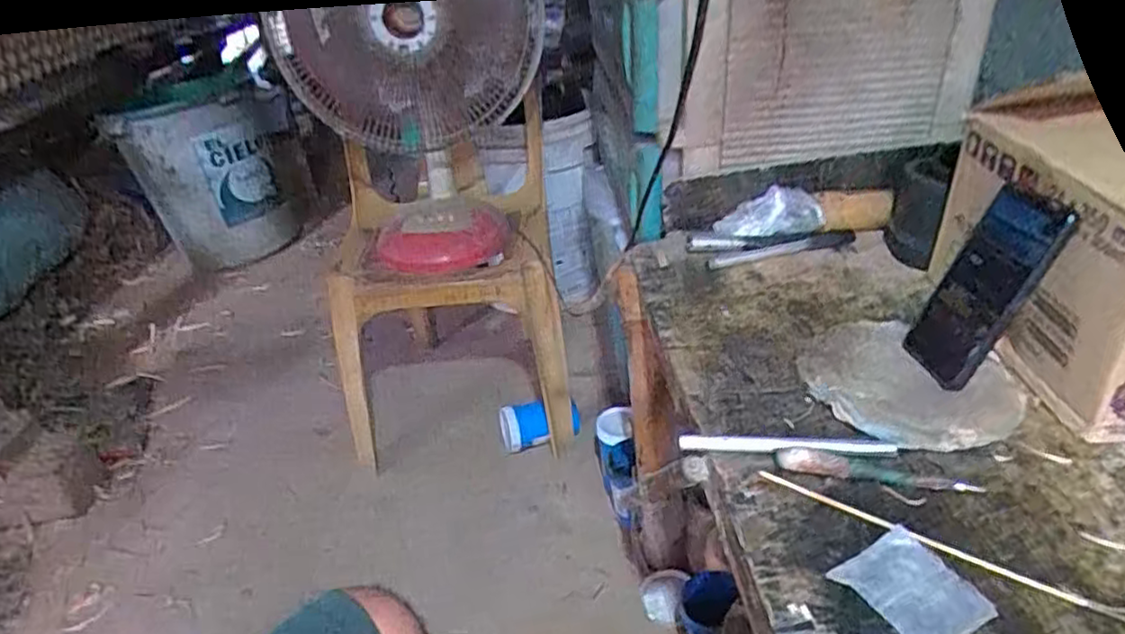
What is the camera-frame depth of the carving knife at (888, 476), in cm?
50.9
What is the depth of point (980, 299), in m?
0.564
